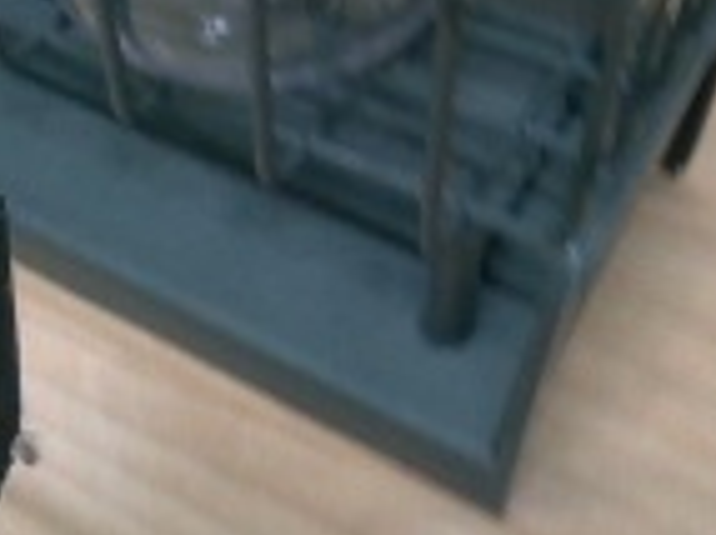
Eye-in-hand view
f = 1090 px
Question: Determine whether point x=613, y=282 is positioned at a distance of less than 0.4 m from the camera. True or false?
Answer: True.

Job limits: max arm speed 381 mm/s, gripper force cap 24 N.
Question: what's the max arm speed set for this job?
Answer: The max arm speed is 381 mm/s.

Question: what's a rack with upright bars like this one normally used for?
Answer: holding or storing items

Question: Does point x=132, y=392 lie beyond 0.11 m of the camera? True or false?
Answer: True.

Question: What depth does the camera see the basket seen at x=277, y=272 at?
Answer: 0.189 m.

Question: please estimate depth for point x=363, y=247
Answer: 0.189 m.

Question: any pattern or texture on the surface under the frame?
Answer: It has a light wood-grain look with faint streaks.

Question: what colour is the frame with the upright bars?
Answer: dark blue-grey

